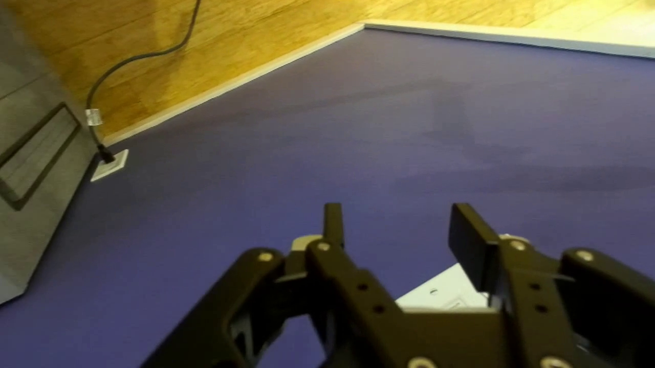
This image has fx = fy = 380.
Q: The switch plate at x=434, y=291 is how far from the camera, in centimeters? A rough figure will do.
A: Its depth is about 31 cm.
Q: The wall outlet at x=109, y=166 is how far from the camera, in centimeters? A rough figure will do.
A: Its depth is about 94 cm.
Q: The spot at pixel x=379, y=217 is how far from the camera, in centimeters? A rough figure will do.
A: Its depth is about 42 cm.
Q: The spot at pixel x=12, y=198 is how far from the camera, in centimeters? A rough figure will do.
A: Its depth is about 63 cm.
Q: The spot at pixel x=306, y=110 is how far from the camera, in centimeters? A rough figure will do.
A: Its depth is about 78 cm.
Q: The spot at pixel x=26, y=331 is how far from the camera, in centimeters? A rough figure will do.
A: Its depth is about 47 cm.
